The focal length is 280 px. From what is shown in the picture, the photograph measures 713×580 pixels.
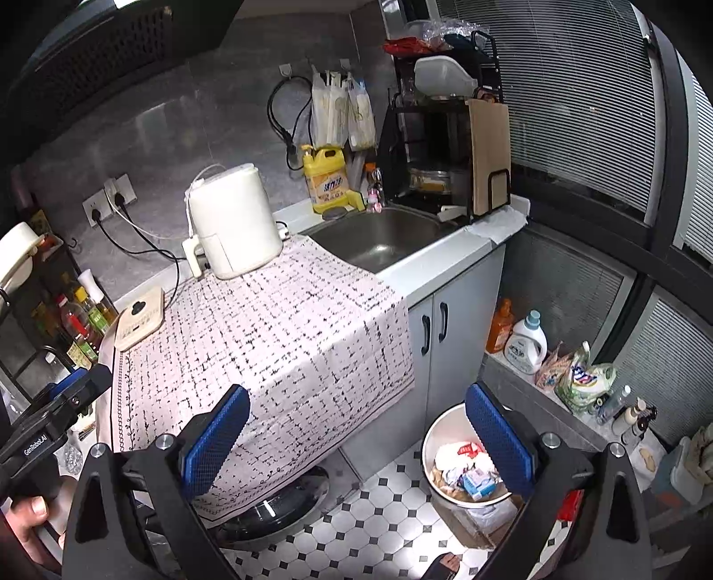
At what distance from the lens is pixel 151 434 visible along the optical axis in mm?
333

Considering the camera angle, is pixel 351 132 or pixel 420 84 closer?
pixel 420 84

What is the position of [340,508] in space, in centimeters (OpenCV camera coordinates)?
(-6.7, 87.5, 94.7)

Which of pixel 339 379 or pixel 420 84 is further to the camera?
pixel 420 84

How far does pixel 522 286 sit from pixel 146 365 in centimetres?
116.1

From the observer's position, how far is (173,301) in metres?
0.656

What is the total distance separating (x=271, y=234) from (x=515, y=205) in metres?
0.718

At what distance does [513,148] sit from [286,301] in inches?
31.97

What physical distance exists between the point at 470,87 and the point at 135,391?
1052 millimetres

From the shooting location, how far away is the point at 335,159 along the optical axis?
2.701 feet

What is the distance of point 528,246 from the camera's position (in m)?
0.778

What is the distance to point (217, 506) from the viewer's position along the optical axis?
41.6 cm

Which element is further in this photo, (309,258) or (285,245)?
(285,245)

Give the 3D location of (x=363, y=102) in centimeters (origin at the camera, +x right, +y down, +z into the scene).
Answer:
(2.4, -68.5, 74.2)

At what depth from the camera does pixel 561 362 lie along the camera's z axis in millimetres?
739

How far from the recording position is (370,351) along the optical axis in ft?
1.666

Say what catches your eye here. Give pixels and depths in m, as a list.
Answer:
- black-and-white tiled floor [356, 526]: 0.876 m
- grey cabinet doors [438, 338]: 0.694 m
- steel sink [379, 236]: 0.907 m

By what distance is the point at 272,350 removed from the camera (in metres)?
0.450
